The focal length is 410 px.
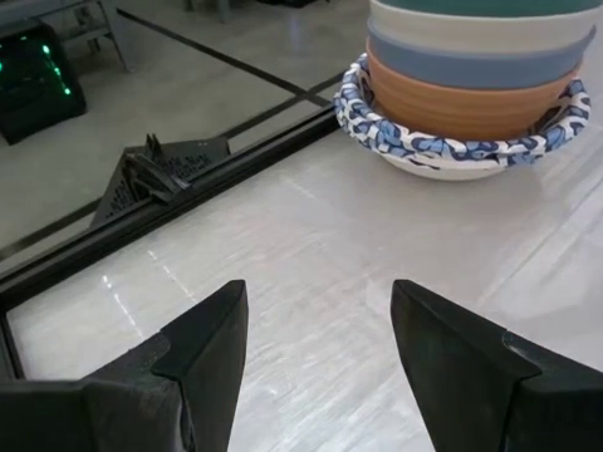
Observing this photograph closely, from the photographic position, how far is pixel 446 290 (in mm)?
279

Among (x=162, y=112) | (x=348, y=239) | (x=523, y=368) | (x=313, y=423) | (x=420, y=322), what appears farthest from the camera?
(x=162, y=112)

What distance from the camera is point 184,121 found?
1756 mm

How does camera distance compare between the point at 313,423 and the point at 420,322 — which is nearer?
the point at 420,322

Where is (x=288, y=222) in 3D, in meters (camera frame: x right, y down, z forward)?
(-0.011, -0.003, 0.334)

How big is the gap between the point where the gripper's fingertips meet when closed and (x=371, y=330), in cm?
16.2

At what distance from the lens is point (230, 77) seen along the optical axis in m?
2.053

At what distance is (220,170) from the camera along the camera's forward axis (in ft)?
1.181

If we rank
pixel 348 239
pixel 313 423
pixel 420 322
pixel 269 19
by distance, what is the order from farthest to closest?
pixel 269 19 > pixel 348 239 > pixel 313 423 > pixel 420 322

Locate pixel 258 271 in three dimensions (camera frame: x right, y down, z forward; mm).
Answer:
(-32, 34, 300)

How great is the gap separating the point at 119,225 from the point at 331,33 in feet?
7.749

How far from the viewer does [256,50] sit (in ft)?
7.426

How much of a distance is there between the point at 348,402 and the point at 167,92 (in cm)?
205.1

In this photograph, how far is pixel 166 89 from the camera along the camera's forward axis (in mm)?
2022

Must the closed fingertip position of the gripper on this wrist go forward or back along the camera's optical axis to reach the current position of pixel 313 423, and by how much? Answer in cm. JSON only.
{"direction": "forward", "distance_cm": 10.9}

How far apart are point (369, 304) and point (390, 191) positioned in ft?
0.402

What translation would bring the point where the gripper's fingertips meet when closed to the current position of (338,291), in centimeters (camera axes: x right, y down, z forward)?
(2.1, 2.6, 17.2)

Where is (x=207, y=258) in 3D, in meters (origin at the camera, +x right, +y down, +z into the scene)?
(-0.073, 0.025, 0.313)

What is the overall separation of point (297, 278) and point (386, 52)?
6.49 inches

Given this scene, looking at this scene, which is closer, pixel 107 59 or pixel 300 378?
pixel 300 378

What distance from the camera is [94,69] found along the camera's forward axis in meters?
2.319

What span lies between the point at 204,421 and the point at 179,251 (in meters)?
0.263

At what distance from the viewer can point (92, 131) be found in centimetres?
177.6

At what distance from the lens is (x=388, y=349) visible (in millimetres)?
250

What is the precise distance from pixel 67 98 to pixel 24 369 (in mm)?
1924

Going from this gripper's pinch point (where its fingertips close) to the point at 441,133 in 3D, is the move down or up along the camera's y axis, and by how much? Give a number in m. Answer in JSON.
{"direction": "up", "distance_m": 0.083}

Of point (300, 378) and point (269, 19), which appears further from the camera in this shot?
point (269, 19)
